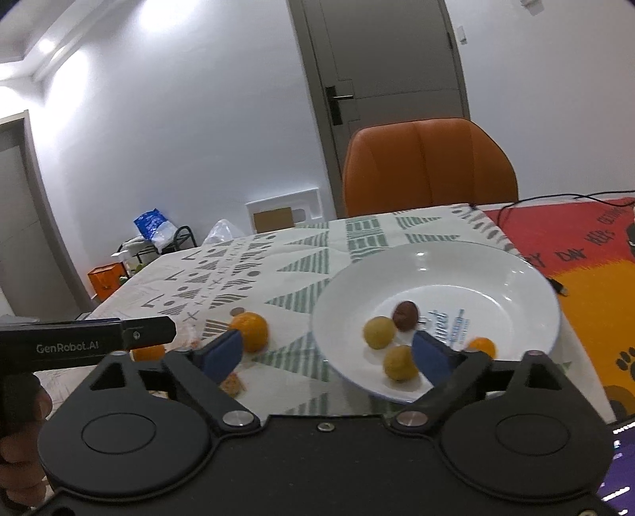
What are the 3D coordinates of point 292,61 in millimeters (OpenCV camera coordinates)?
(-192, -1134, 1394)

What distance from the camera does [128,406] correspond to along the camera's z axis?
51 millimetres

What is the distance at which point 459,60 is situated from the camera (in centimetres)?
128.5

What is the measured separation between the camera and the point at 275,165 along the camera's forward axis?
168.8cm

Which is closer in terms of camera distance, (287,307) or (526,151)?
(287,307)

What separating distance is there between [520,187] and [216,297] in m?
1.308

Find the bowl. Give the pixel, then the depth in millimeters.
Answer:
(495, 270), 258 millimeters

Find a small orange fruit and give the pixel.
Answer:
[482,346]

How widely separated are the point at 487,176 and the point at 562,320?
1.990ft

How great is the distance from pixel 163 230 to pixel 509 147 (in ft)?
6.832

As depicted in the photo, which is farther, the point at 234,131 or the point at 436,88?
the point at 234,131

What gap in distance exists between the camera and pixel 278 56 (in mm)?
1385

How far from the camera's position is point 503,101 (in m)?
1.017

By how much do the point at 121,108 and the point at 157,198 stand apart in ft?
2.492

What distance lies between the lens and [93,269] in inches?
82.04

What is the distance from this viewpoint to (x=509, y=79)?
2.916 ft

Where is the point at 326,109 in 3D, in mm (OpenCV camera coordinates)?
(-1, -858, 1517)

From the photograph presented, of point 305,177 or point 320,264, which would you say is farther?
point 305,177

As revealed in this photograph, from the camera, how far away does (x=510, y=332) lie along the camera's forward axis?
0.205 meters
